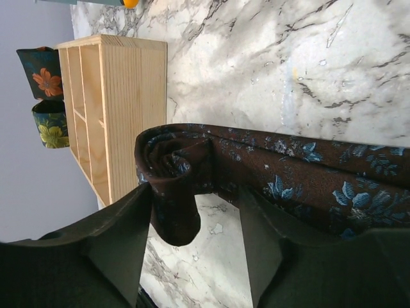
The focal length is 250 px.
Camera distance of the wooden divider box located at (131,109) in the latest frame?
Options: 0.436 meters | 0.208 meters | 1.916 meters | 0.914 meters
0.208 meters
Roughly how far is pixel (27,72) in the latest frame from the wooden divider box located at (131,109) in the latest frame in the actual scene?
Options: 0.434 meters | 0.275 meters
0.275 meters
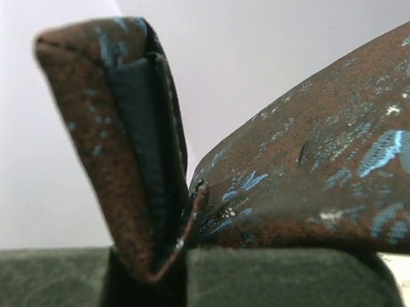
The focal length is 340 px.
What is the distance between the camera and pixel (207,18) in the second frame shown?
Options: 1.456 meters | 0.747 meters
0.747 meters
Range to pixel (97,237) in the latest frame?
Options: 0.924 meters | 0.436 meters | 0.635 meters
0.924 meters
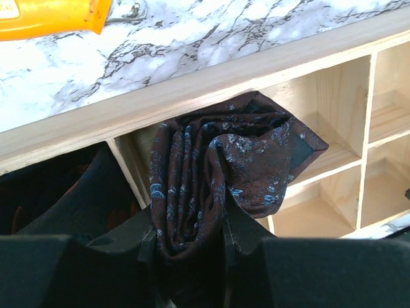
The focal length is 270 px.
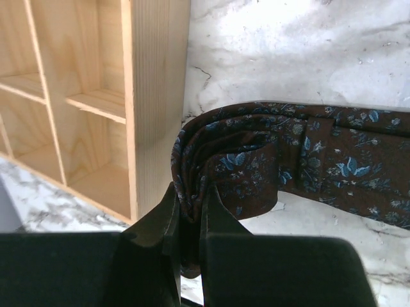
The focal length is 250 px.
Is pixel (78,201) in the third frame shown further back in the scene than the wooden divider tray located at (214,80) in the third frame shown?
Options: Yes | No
No
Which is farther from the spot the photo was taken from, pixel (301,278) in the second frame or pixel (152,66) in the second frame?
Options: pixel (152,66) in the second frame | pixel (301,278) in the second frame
pixel (152,66) in the second frame
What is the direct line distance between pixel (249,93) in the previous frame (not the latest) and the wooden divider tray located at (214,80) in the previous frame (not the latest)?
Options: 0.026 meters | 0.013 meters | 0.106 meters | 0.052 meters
0.026 meters
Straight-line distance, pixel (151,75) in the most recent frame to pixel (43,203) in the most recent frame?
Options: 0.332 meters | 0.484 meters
0.332 meters
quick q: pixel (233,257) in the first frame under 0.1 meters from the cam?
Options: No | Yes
No
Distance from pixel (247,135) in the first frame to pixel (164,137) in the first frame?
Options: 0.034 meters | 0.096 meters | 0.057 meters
0.057 meters
